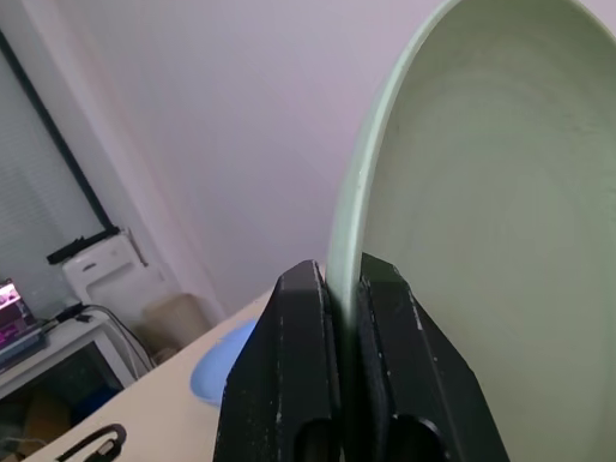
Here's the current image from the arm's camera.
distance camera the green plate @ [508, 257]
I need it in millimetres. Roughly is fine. 149mm
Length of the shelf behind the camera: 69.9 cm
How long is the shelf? 69.9 cm
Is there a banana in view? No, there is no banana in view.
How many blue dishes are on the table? There is one blue dish on the table.
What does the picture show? A black gripper holds a pale green plate by its rim above a light tabletop, with a blue dish and a screen in the background.
